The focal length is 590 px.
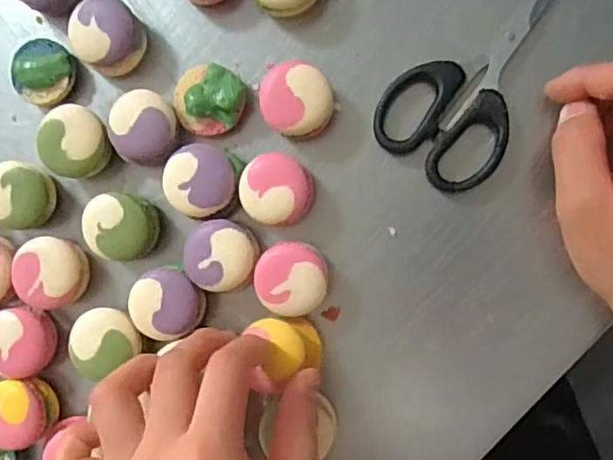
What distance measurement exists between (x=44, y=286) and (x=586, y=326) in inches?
11.01

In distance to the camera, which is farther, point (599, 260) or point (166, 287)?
point (166, 287)

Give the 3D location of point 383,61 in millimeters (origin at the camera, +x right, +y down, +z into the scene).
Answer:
(40, -88, 310)

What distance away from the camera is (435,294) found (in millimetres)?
310

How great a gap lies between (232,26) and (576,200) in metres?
0.197

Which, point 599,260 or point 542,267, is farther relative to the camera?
point 542,267

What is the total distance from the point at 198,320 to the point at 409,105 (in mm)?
157

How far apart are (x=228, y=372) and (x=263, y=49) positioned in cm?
17.4

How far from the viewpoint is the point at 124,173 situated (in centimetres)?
33.7

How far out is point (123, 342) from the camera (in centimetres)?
30.9

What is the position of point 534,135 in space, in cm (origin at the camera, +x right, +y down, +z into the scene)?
(11.5, -4.8, 30.0)

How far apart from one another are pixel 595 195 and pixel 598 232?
1.6cm

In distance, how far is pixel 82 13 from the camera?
0.313 m

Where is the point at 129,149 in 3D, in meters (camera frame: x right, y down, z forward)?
(-0.093, -0.042, 0.311)

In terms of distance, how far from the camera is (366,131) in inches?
12.27

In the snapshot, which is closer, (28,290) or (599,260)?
(599,260)

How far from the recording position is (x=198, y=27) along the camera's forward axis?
0.326 meters

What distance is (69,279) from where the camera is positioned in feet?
1.053

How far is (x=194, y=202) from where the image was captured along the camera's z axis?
30.4 centimetres

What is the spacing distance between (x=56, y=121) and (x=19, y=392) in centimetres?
14.7

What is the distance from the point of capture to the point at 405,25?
308 mm
